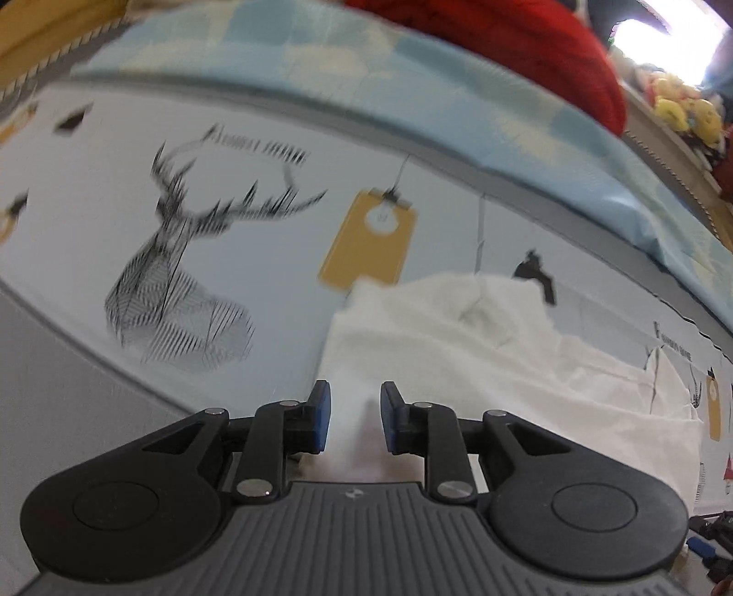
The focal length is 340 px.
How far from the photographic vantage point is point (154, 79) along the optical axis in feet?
1.193

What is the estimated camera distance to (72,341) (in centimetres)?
19.0

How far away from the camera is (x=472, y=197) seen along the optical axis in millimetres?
355

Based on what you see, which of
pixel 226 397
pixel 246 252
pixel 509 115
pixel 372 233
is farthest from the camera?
pixel 509 115

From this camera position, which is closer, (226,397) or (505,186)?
(226,397)

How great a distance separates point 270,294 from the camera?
24.7cm

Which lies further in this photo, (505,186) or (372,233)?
(505,186)

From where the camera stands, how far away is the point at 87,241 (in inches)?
9.04

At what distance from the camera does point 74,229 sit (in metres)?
0.231

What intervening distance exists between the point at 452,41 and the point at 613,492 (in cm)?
62.8

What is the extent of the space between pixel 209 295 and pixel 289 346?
0.072 meters

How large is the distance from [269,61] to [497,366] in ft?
1.536

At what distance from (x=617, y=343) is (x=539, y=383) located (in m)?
0.178

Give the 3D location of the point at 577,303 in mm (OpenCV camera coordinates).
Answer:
(240, -5, 319)

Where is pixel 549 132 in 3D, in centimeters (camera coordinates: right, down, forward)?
(31.6, -28.9, 44.4)

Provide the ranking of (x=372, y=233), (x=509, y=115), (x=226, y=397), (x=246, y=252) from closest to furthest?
(x=226, y=397)
(x=246, y=252)
(x=372, y=233)
(x=509, y=115)

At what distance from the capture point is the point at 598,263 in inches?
14.33

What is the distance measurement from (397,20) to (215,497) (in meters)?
0.648

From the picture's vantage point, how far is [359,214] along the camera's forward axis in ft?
0.992

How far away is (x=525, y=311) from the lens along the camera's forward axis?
257 mm

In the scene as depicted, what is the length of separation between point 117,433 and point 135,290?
10.8cm

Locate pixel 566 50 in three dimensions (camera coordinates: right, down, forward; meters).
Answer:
(0.339, -0.419, 0.356)
